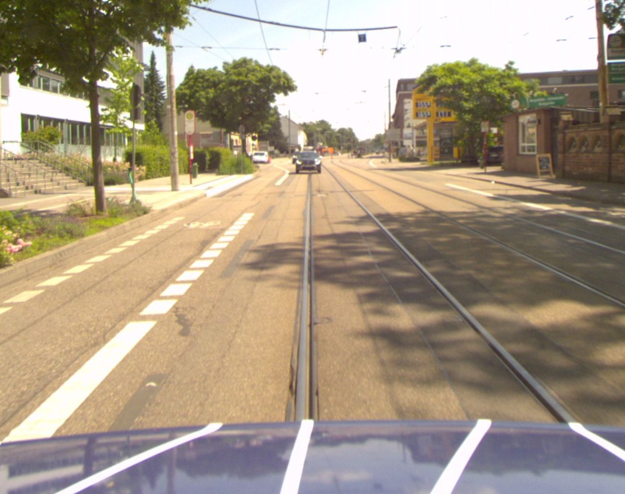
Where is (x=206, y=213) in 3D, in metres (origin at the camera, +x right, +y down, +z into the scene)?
(-3.04, -1.00, 14.91)

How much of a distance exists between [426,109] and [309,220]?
42863mm

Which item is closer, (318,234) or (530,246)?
(530,246)

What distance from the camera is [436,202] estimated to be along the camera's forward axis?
15728 millimetres

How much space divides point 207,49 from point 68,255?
44.3 ft

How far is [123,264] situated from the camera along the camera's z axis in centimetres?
842

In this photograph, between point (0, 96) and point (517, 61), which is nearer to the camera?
point (0, 96)

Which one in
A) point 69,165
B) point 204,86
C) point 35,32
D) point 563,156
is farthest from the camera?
point 204,86

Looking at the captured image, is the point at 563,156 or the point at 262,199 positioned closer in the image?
the point at 262,199

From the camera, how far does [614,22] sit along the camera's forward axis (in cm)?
1628

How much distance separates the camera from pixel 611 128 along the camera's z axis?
18621mm

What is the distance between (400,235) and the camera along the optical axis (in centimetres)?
993

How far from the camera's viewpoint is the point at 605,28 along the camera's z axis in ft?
64.9

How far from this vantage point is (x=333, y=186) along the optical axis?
23.0 metres

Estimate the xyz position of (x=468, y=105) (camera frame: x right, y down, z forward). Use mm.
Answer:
(11791, -10700, 38220)

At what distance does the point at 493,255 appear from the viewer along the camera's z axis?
8.08m

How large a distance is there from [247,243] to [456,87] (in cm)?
3645

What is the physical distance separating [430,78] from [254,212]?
32.8m

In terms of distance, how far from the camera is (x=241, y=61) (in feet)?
135

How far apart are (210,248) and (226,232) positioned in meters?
1.75

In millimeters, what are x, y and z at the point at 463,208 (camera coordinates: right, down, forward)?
(4064, -1091, 14094)

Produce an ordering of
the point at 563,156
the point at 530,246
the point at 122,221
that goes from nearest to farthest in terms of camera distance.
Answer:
1. the point at 530,246
2. the point at 122,221
3. the point at 563,156

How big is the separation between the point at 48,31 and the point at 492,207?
11.9 meters
